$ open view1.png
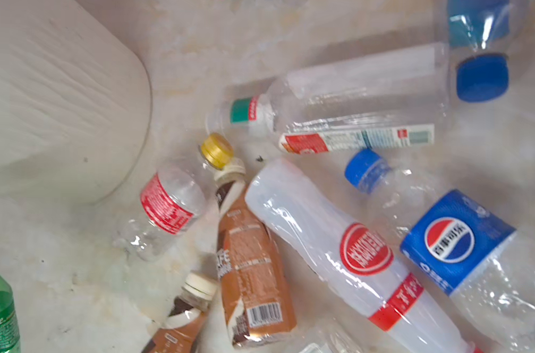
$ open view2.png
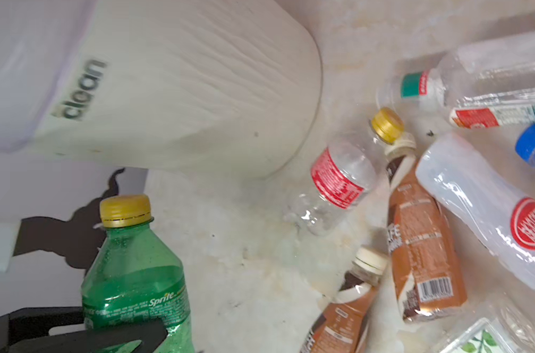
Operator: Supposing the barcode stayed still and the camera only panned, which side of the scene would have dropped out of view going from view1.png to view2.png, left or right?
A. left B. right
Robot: B
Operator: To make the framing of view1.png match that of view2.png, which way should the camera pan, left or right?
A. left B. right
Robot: A
